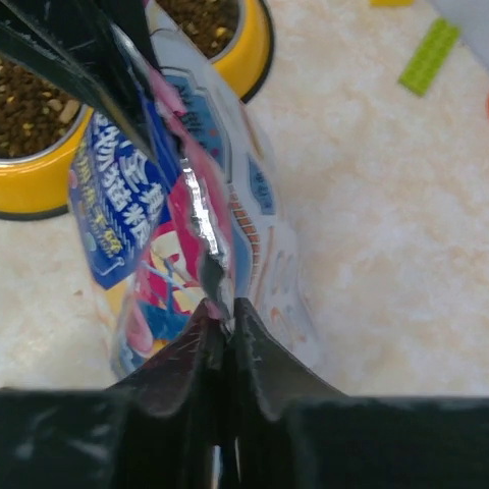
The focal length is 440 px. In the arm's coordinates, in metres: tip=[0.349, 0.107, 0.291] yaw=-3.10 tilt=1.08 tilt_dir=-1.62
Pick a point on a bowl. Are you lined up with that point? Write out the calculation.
Bowl: at (12, 188)
Going straight down, the gripper lands at: (184, 327)
Error right in the image ≈ -0.157 m
Error up in the image ≈ 0.119 m
Image right, in the arm's axes = (cos(yaw), sin(yaw)) = (cos(-3.10), sin(-3.10)) = (-0.999, -0.042)
Image up, in the arm's axes = (-sin(yaw), cos(yaw)) = (0.042, -0.999)
Move = error right × image right + error up × image up = -0.157 × (-0.999, -0.042) + 0.119 × (0.042, -0.999) = (0.162, -0.112) m
Goal = tip + move = (0.349, 0.107) + (0.162, -0.112) = (0.511, -0.005) m
Distance to move = √(0.162² + (-0.112)²) = 0.197 m
Lined up (within 0.02 m)? 0.197 ≥ 0.02, so no
